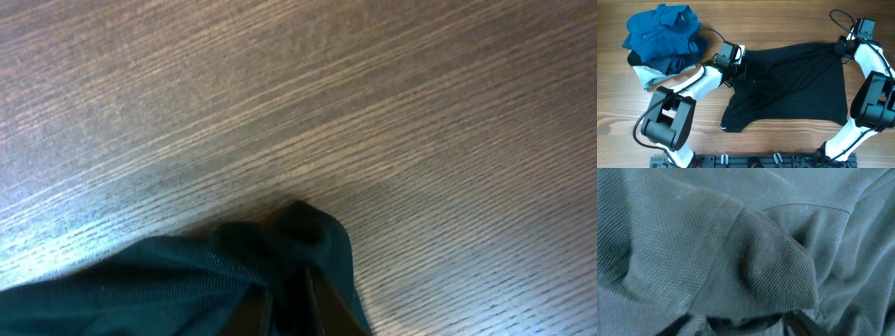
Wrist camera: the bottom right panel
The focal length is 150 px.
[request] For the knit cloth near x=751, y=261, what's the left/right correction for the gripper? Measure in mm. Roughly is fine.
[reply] 4 mm right
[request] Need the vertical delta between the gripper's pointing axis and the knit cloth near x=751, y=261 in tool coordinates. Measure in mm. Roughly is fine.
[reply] 30 mm up
